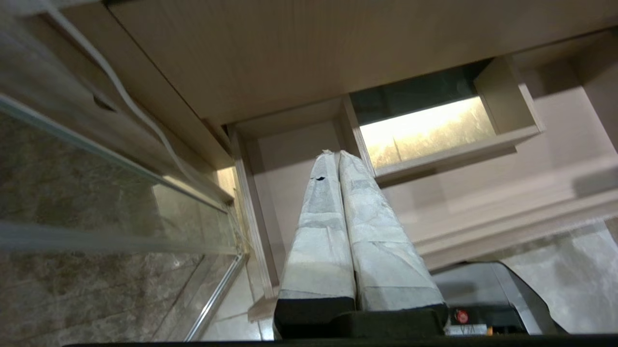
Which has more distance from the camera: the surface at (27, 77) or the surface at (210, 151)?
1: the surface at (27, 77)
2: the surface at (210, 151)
2: the surface at (210, 151)
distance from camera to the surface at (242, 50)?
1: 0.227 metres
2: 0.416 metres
2: 0.416 metres
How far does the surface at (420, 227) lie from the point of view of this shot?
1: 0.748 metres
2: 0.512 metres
1: 0.748 metres
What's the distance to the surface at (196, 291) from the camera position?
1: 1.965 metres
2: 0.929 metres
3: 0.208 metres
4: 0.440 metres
2: 0.929 metres
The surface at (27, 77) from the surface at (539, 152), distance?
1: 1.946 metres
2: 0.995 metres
2: 0.995 metres
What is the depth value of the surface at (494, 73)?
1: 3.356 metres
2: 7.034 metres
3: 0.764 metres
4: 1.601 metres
3: 0.764 metres
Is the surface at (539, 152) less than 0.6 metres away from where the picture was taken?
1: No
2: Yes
1: No
